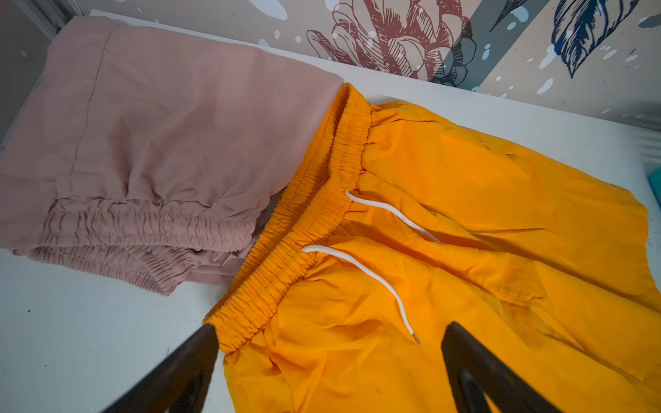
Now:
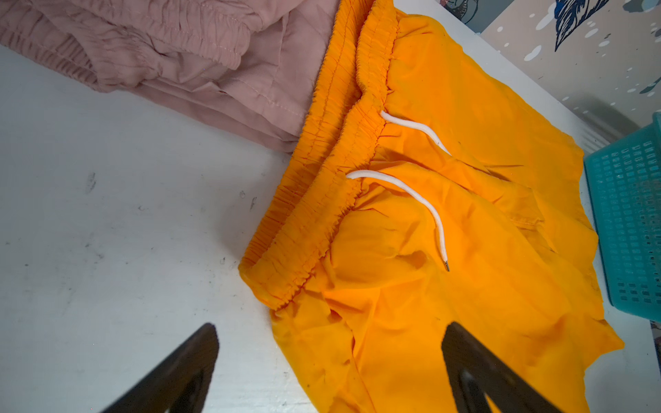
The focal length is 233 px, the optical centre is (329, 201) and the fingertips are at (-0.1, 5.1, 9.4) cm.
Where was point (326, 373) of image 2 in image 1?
out of view
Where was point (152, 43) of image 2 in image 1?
[192, 246]
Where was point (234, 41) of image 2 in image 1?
[244, 233]
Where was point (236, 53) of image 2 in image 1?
[247, 238]
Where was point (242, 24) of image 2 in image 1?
[247, 221]
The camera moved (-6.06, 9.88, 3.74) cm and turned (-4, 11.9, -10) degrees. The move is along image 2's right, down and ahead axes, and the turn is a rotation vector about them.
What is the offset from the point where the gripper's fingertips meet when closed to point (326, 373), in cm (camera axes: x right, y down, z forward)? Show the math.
Match in image 1: out of view, so can't triangulate
Depth by eye ≈ 16.4 cm
Right of the camera ≈ -0.2 cm
Down from the camera ≈ 11.4 cm
Offset = (right, down, depth) - fingertips = (-0.2, 11.4, 16.4) - (-0.1, 5.1, 9.4) = (-0.1, 6.3, 7.0) cm
If I closed now, would that point be between the fingertips? no
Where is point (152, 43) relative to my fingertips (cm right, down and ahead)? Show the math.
Match in image 1: (192, 246)
Lens distortion: small, but non-square pixels can throw off triangulation
Depth by eye ≈ 15.7 cm
Right of the camera ≈ -11.9 cm
Down from the camera ≈ -10.0 cm
Offset = (right, down, depth) - fingertips = (-11.9, -10.0, 15.7) - (-0.1, 5.1, 9.4) = (-11.8, -15.1, 6.3) cm
If I closed now, would that point be between the fingertips? no
